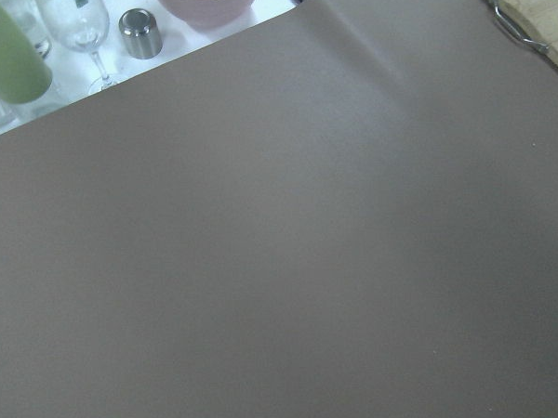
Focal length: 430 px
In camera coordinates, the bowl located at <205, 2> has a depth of 0.615 meters.
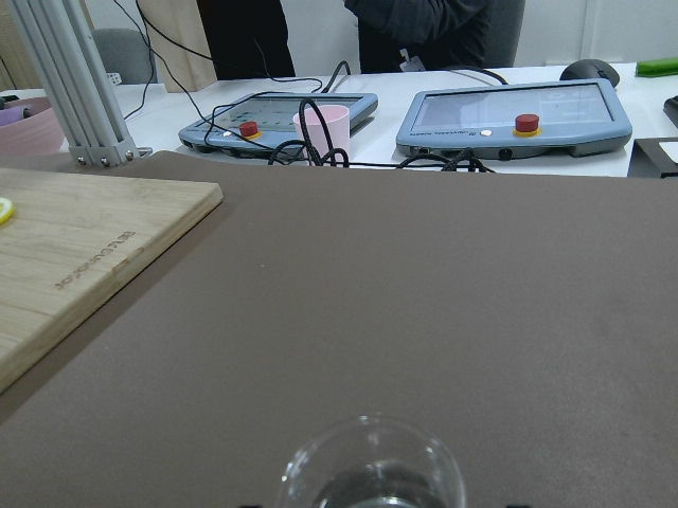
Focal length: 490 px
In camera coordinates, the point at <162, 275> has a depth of 0.341 meters.
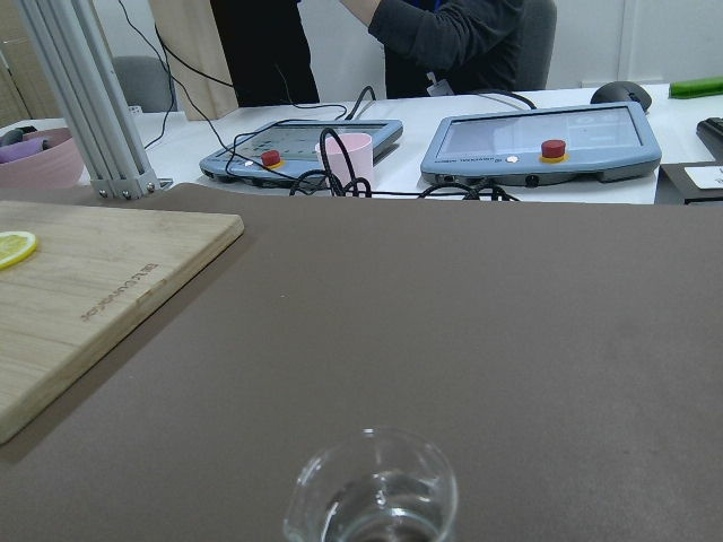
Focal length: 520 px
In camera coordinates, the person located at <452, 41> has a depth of 1.083 meters.
